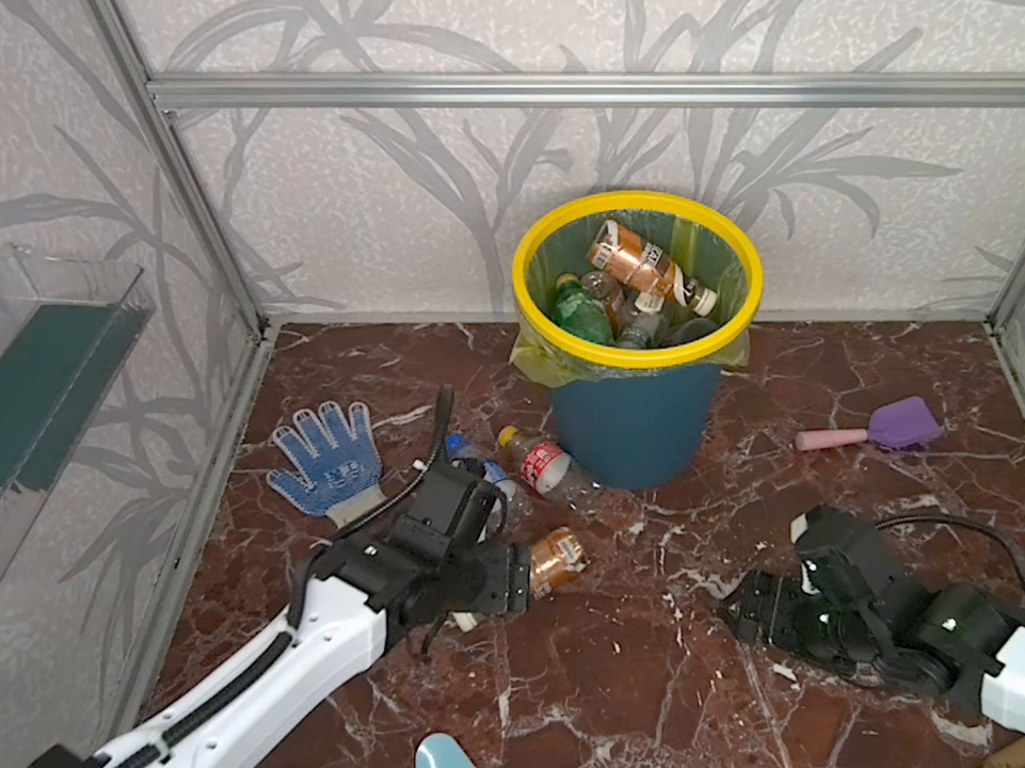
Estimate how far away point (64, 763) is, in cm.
42.0
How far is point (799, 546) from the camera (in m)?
0.65
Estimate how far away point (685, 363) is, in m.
0.80
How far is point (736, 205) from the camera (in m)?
1.14
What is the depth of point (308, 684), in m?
0.51
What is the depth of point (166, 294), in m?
1.05
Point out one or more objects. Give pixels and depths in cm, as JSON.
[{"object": "purple pink toy scoop", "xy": [900, 425], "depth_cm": 110.3}]
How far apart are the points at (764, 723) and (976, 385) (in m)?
0.61
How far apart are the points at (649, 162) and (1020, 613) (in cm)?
73.7
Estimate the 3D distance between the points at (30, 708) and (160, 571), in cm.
24.0
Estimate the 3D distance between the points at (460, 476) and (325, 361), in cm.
63.7
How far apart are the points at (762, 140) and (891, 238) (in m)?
0.28
